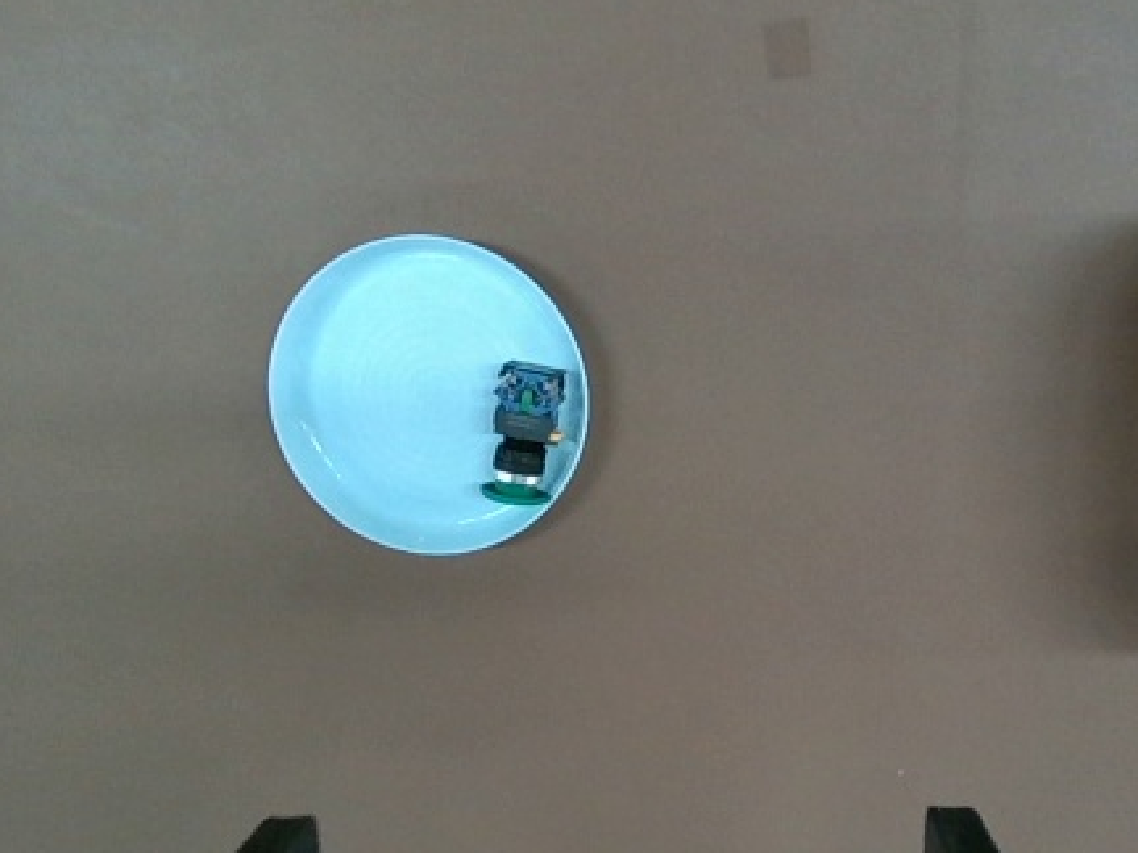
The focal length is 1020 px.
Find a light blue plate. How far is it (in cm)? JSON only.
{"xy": [396, 340], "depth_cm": 59.2}
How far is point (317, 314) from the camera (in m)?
0.585
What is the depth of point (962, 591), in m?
0.607
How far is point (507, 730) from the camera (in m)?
0.642
